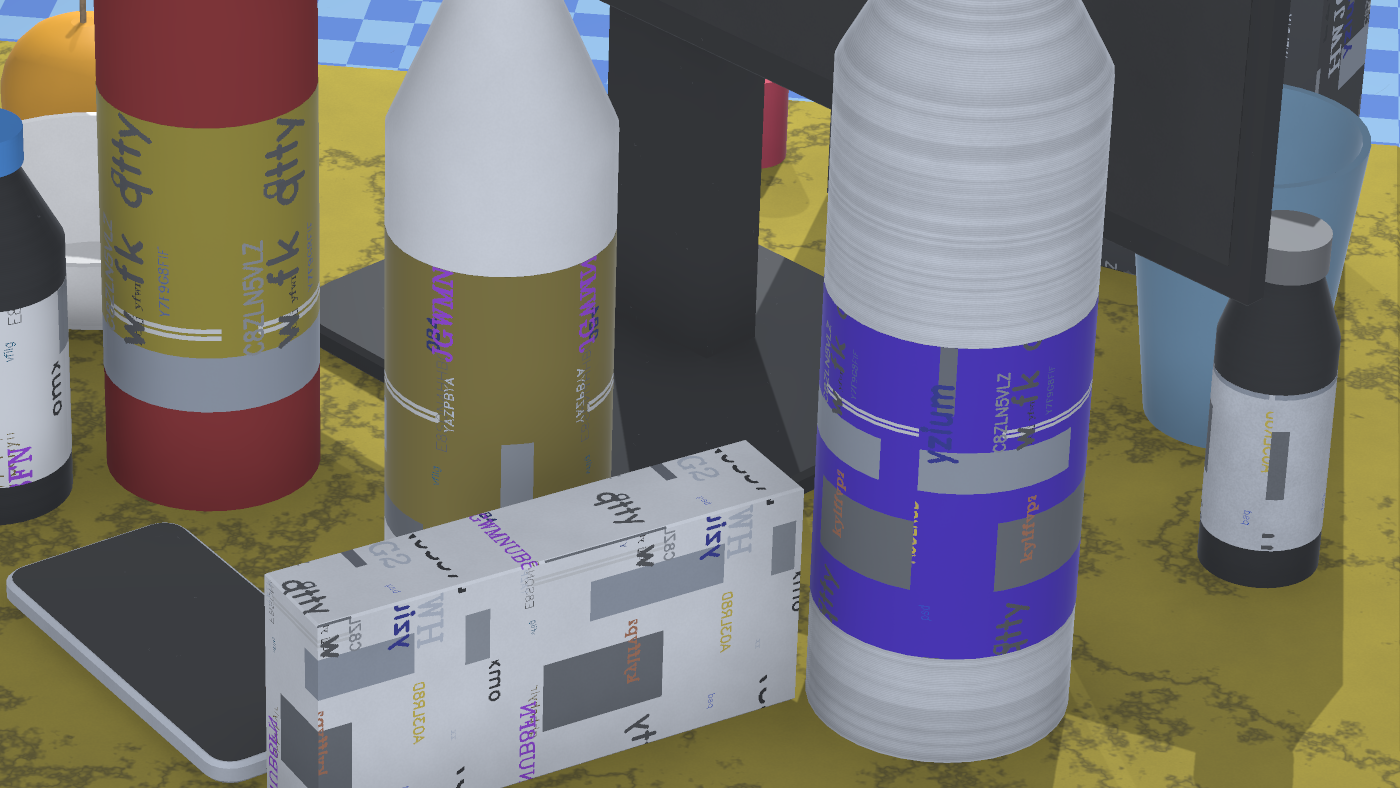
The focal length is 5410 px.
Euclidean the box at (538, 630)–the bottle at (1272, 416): 0.3 meters
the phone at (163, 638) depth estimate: 1.8 meters
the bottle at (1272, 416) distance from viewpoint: 1.8 meters
